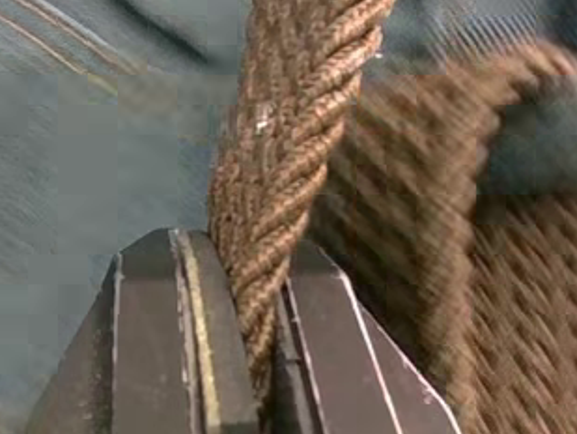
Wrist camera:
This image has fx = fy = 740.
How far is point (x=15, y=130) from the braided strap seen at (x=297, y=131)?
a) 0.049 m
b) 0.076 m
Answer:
b
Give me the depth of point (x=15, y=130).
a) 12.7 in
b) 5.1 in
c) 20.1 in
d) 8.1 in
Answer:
b
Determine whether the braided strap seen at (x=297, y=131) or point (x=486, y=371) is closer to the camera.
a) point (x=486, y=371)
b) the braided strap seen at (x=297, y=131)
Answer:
b
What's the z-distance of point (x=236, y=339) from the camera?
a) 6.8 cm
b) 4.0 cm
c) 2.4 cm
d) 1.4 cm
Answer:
a
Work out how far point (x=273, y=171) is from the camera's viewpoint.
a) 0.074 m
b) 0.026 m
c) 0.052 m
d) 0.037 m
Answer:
a
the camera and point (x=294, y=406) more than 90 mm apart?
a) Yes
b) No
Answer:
b
